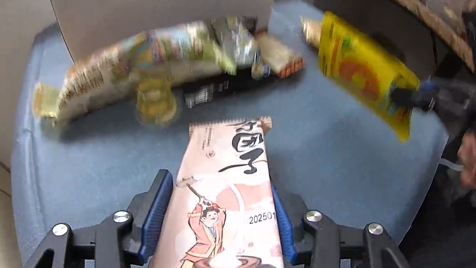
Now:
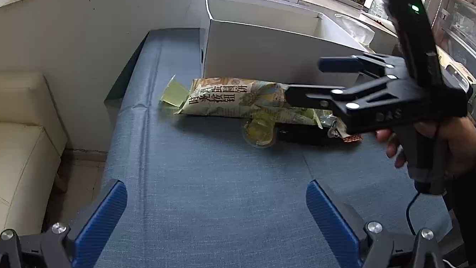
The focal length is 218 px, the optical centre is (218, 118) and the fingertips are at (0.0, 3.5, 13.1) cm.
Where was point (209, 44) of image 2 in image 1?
[62, 25]
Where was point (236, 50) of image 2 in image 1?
[97, 16]
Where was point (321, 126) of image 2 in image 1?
[235, 70]
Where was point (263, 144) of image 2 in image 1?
[166, 120]
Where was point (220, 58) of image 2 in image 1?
[83, 36]
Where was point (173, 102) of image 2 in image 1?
[51, 111]
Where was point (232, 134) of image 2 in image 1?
[124, 123]
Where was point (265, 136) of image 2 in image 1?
[166, 109]
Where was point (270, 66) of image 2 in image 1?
[150, 17]
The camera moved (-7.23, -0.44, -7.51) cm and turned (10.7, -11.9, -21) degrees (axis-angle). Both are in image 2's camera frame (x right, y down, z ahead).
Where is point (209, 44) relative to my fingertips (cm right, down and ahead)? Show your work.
In image 1: (62, 25)
Lens distortion: too large to triangulate
Depth ~ 28.9 cm
Right of the camera ~ -1.1 cm
Down from the camera ~ -10.2 cm
From the fingertips = (right, down, depth) - fingertips = (-1.1, -10.2, 28.9) - (0.0, 3.5, 13.1) = (-1.1, -13.7, 15.8) cm
Between the fingers? no
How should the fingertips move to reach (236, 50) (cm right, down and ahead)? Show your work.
In image 1: (97, 16)
Lens distortion: too large to triangulate
Depth ~ 29.8 cm
Right of the camera ~ 2.6 cm
Down from the camera ~ -9.6 cm
From the fingertips = (right, down, depth) - fingertips = (2.6, -9.6, 29.8) - (0.0, 3.5, 13.1) = (2.6, -13.1, 16.7) cm
Between the fingers? no
